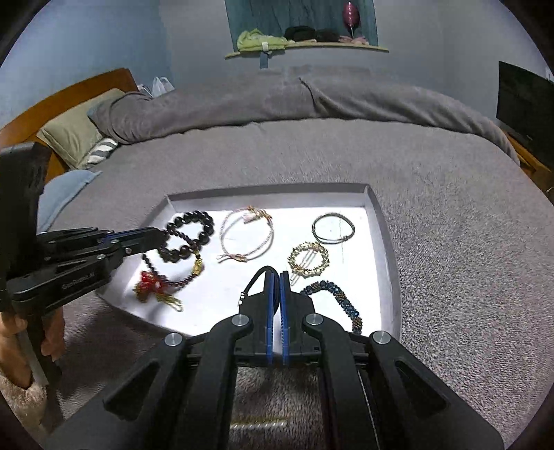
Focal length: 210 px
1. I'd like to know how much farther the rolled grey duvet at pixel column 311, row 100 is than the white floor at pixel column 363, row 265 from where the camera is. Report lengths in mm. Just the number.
352
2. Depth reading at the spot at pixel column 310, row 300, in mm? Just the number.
97
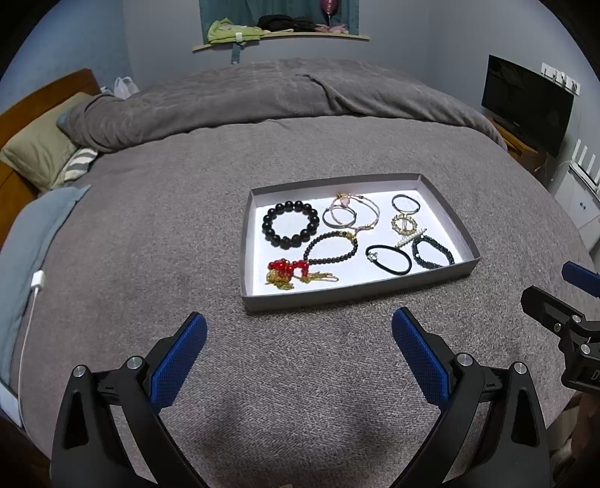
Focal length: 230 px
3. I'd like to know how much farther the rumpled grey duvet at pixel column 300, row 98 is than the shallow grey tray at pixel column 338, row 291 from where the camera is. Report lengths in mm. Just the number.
387
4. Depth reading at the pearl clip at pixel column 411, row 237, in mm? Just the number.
296
